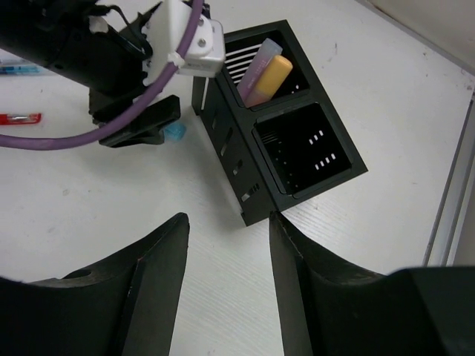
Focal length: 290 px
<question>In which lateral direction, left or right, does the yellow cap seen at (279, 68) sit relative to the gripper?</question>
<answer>right</answer>
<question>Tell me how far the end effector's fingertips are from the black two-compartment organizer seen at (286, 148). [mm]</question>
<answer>260</answer>
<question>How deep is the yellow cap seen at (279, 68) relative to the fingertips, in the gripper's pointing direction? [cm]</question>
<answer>20.4</answer>
